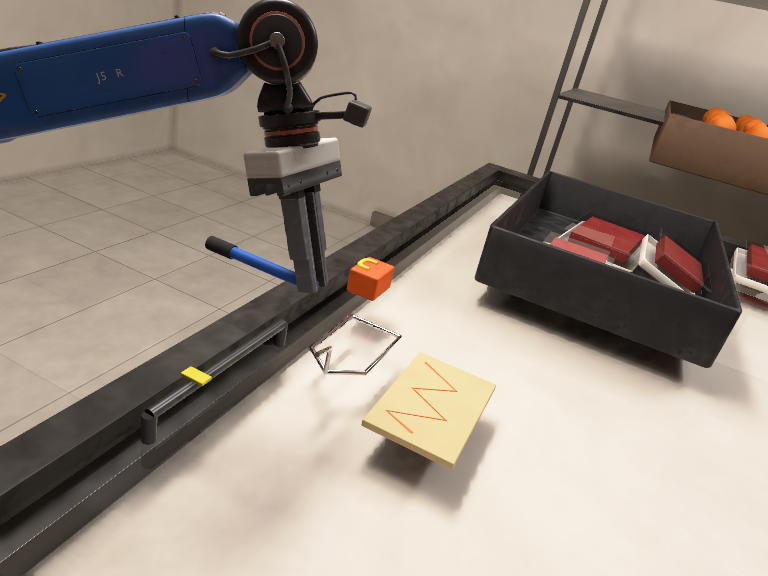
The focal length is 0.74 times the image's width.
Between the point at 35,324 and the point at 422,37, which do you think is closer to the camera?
the point at 35,324

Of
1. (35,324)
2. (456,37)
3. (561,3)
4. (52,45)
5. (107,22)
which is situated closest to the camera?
(52,45)

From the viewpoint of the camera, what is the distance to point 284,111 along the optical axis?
0.62 meters

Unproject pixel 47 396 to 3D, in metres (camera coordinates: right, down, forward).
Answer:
(-1.170, 0.377, 1.993)

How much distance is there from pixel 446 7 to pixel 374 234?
2.56 metres

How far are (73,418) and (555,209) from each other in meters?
1.58

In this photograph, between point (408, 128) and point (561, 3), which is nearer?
point (561, 3)

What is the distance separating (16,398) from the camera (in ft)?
6.42

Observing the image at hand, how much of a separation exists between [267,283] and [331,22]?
1854 millimetres

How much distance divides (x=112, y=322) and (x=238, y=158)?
225.9cm

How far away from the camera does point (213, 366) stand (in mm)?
781

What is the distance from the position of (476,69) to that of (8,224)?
274.0 centimetres

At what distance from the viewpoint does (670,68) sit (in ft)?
9.88

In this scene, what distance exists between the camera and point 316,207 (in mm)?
695

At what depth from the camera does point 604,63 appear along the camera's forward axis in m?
3.13

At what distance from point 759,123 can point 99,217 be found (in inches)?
128.73

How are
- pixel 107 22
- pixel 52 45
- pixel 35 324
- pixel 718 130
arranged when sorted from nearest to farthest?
pixel 52 45, pixel 718 130, pixel 35 324, pixel 107 22

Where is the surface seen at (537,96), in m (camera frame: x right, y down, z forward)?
(0.893, -1.115, 3.334)

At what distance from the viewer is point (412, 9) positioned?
346.6 centimetres

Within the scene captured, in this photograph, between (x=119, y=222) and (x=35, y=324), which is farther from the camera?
(x=119, y=222)

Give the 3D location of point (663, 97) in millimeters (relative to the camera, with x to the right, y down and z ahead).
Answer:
(1497, -1021, 3069)

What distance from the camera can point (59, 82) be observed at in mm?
584

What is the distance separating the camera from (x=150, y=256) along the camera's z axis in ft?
9.89
